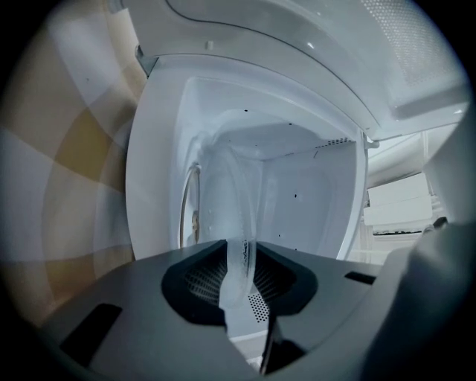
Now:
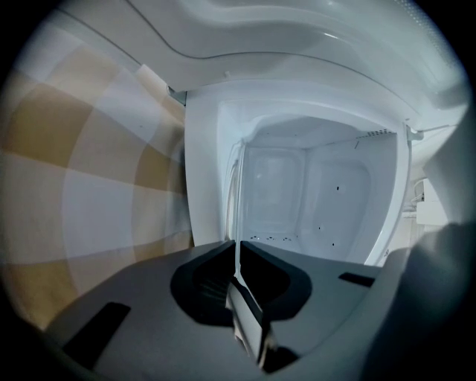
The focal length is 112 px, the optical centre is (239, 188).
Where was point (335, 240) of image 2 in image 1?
[298, 247]
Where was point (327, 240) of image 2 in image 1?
[288, 246]
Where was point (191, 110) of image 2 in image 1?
[153, 83]
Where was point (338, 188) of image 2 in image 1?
[295, 196]
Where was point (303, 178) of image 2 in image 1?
[260, 187]
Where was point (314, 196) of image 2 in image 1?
[272, 205]
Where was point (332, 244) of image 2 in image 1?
[294, 249]
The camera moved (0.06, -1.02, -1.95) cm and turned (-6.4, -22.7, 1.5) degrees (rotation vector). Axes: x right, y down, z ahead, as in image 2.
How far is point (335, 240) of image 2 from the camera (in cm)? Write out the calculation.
Match in image 1: (298, 247)
Lens distortion: too large to triangulate
Estimated depth ≈ 16.7 cm
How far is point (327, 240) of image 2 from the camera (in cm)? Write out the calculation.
Match in image 1: (288, 246)
Lens distortion: too large to triangulate
Estimated depth ≈ 19.0 cm
